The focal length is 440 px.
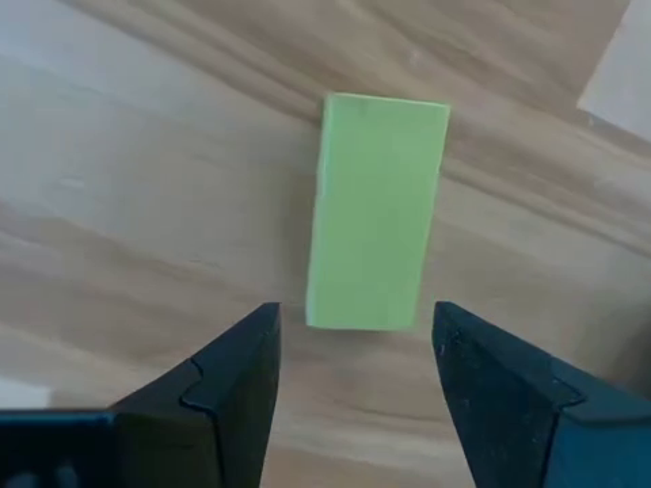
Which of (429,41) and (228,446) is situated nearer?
(228,446)

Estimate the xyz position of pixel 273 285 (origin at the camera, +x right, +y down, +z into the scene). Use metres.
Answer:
(-0.016, 0.013, 0.136)

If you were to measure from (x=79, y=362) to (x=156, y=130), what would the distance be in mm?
76

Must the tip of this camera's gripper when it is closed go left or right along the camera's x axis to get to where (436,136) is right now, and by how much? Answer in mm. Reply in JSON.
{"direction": "right", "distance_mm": 18}

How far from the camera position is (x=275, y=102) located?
12.0 cm

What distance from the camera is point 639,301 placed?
0.15m

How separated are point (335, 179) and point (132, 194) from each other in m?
0.06

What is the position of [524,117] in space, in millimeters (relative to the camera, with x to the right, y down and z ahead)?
(59, -37, 130)

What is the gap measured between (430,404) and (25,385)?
134 mm

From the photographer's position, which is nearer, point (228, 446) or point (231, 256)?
point (228, 446)

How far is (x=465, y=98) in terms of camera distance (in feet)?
0.41

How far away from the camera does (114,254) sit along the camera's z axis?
12.6cm

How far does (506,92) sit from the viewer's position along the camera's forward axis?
0.13 m

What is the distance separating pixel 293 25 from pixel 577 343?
140 millimetres

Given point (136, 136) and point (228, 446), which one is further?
point (136, 136)

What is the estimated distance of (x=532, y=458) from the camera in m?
0.07

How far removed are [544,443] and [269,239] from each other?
8.9 cm

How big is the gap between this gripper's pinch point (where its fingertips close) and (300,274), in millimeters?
33

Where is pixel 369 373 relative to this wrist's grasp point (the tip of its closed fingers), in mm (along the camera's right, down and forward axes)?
(6, 25, 40)

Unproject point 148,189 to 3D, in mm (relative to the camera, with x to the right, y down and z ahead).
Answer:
(-50, -15, 122)

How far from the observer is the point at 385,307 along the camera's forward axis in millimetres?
121

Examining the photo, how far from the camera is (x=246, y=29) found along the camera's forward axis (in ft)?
0.37

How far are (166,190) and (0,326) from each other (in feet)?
0.21

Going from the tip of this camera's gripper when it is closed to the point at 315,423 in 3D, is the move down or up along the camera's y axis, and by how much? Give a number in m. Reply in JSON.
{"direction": "down", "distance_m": 0.044}

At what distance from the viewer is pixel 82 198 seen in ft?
0.40
